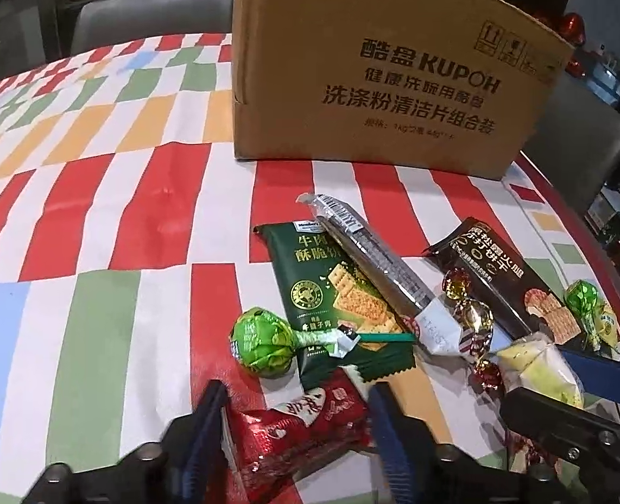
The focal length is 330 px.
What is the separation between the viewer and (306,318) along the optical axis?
0.443ft

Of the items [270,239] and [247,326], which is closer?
[247,326]

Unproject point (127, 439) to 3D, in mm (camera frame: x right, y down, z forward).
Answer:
(-69, 68, 97)

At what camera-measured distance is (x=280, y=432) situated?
0.298 ft

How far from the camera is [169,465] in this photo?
6.3 cm

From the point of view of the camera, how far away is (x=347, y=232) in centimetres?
14.3

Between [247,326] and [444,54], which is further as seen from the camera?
[444,54]

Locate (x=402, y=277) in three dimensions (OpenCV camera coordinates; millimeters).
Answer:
(39, 10, 135)

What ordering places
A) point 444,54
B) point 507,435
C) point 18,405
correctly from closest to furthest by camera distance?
point 18,405 < point 507,435 < point 444,54

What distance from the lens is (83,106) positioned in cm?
27.4

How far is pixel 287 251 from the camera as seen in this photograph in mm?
154

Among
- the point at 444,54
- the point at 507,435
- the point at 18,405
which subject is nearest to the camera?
the point at 18,405

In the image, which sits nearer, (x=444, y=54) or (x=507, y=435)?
(x=507, y=435)

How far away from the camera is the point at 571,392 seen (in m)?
0.092

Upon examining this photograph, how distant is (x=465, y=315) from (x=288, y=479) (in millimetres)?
106

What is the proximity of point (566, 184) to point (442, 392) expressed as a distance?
64.0 centimetres

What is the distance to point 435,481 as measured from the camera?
0.062 m

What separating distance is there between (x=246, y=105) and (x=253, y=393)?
6.18 inches

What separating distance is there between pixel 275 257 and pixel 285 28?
0.122 metres

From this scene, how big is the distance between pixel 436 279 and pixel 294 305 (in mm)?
84

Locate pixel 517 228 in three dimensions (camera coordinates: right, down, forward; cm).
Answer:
(16.1, -2.4, 22.5)

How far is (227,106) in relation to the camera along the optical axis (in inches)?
10.84

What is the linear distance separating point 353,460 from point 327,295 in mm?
70
